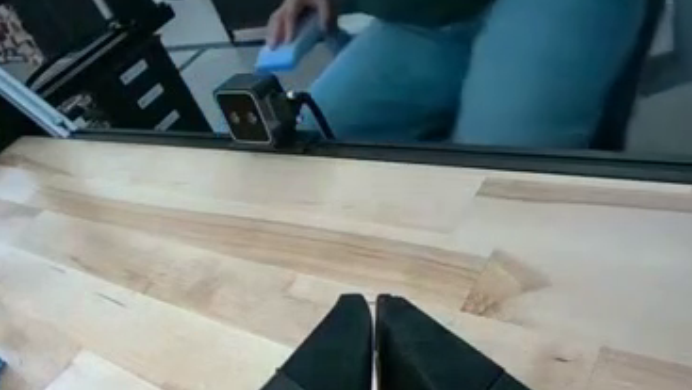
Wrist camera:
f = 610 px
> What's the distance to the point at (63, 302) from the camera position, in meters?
0.391 meters.
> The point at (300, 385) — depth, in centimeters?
7.0 centimeters.
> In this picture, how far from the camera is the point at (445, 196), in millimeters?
337 millimeters.
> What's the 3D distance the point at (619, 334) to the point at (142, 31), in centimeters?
76.6 centimeters.
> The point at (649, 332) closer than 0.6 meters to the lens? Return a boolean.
True
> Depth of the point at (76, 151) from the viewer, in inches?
23.0 inches.
